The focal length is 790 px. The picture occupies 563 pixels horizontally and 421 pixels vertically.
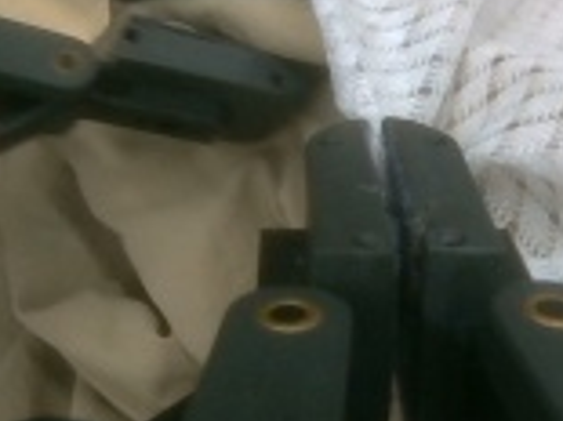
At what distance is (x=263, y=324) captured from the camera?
0.070 m

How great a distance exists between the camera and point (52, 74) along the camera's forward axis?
13.5 centimetres

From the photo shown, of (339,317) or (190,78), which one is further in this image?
(190,78)

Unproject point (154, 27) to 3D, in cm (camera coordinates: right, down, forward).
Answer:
(-2.3, -3.3, 14.0)

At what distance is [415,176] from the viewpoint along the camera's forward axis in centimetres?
8.9

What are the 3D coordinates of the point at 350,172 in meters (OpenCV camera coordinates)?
(0.008, -0.005, 0.092)

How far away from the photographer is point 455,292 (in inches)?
3.04

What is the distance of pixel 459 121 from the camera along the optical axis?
12.3 cm

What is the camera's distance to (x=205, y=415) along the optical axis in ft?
0.196

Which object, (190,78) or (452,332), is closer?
(452,332)

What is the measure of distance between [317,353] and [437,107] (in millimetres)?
66

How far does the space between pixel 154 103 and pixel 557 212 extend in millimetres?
71

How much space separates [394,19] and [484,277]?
7.1cm

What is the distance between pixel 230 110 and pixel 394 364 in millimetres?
75

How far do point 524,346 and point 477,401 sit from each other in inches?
0.51

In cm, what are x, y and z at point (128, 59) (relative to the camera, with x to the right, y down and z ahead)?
(-2.7, -2.7, 13.7)

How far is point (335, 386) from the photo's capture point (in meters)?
0.062

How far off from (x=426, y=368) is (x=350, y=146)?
30mm

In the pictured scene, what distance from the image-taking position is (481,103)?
0.123 m

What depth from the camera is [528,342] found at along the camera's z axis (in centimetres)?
6.6
